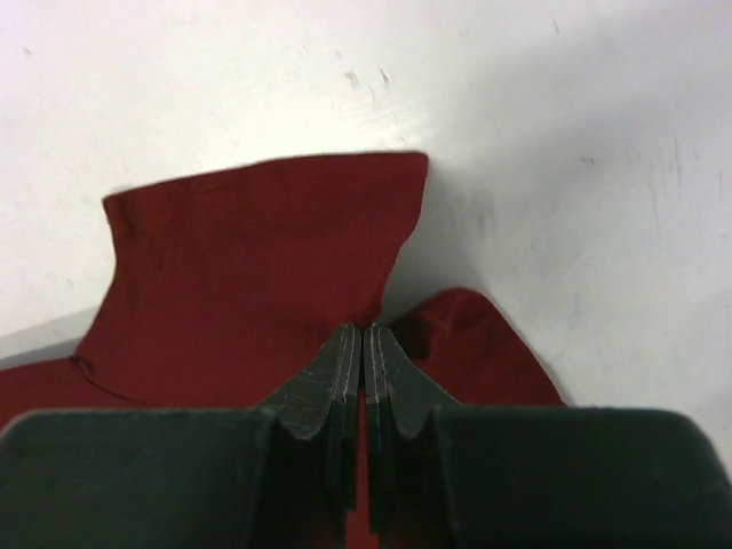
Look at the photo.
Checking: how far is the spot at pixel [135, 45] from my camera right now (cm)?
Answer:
The camera is separated from the spot at pixel [135, 45] by 23.2 cm.
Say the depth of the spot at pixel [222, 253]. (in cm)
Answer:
The camera sees the spot at pixel [222, 253] at a depth of 25.0 cm.
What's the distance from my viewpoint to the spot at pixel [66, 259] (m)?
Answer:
Relative to the camera, the spot at pixel [66, 259] sits at a depth of 0.274 m.
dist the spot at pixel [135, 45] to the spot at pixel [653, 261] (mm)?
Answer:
The distance of the spot at pixel [135, 45] from the spot at pixel [653, 261] is about 285 mm.
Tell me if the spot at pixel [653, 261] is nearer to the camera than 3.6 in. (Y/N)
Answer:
N
